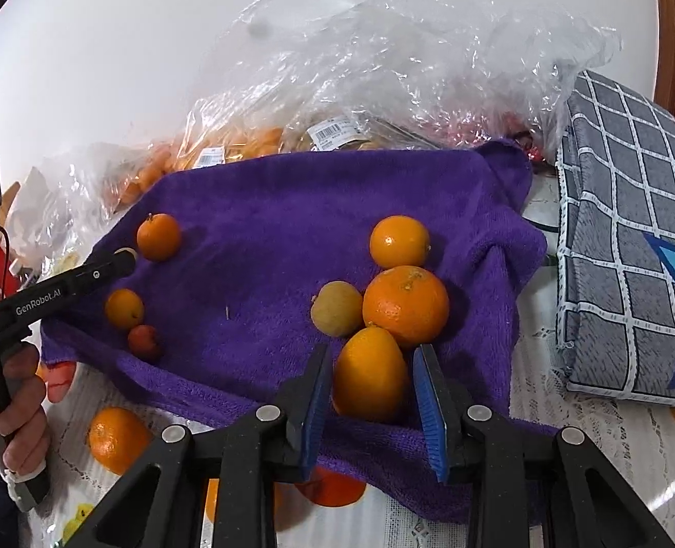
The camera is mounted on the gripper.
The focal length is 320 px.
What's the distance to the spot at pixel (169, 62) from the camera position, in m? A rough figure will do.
0.35 m
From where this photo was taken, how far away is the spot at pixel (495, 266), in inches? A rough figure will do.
5 in
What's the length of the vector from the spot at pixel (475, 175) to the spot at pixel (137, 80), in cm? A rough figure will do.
53 cm
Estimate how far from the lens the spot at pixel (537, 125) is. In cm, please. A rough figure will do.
19 cm
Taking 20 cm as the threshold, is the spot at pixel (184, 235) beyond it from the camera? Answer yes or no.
yes
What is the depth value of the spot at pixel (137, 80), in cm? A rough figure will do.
37 cm
